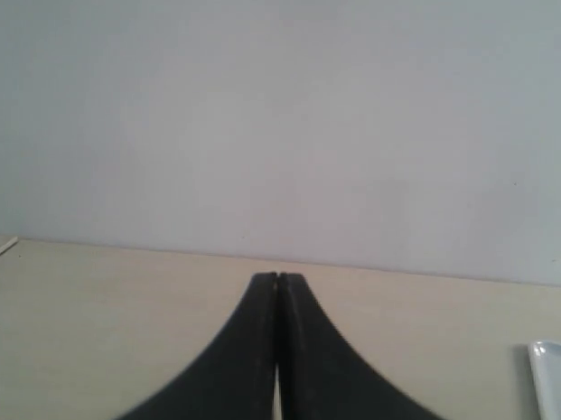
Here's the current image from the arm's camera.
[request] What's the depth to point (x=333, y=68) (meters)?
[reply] 0.531 m, roughly.
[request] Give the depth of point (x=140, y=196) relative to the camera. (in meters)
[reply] About 0.616 m from the camera.
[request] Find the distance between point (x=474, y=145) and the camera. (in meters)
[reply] Maybe 0.573 m.
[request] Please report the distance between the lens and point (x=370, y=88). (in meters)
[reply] Roughly 0.542 m from the viewpoint.
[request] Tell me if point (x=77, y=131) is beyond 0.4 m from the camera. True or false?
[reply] True.
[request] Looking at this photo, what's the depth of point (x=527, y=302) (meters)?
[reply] Around 0.639 m.
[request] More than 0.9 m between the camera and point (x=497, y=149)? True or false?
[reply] False.
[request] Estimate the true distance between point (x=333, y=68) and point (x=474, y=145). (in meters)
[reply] About 0.210 m, straight-line.
